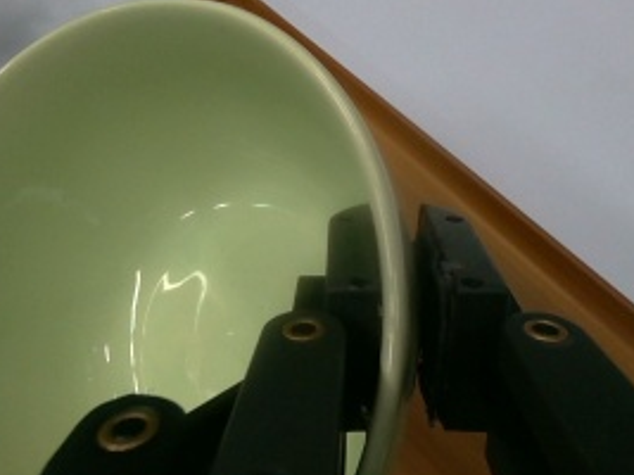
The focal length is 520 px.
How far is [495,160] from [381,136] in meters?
0.05

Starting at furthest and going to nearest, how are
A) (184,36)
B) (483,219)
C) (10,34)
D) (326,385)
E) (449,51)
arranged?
(10,34) → (449,51) → (483,219) → (184,36) → (326,385)

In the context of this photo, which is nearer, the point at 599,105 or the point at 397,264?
the point at 397,264

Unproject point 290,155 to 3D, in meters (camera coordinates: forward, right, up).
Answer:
(0.152, -0.007, 0.024)

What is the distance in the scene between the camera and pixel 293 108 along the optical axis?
12.7cm

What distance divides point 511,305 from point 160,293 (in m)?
0.13

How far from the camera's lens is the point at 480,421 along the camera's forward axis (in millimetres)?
76

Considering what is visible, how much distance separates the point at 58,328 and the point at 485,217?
159 mm

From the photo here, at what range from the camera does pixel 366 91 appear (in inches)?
9.43

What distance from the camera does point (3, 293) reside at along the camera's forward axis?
16.7cm

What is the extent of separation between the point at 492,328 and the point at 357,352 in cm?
2.0

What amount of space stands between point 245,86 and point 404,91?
0.13 m

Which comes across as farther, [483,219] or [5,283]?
[483,219]

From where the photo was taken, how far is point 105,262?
0.18 m

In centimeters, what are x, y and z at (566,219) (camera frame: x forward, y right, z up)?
(19.8, 9.9, 0.7)

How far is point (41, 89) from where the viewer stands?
143 millimetres

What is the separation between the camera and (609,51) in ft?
0.75

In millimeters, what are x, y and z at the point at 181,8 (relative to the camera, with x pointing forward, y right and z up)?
(114, -30, 50)

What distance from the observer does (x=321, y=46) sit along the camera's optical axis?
27.7 cm

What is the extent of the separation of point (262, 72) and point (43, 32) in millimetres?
295

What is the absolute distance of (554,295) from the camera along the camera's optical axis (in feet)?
0.60

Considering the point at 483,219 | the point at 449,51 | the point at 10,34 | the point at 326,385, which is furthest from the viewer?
the point at 10,34

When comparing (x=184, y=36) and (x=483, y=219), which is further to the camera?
(x=483, y=219)
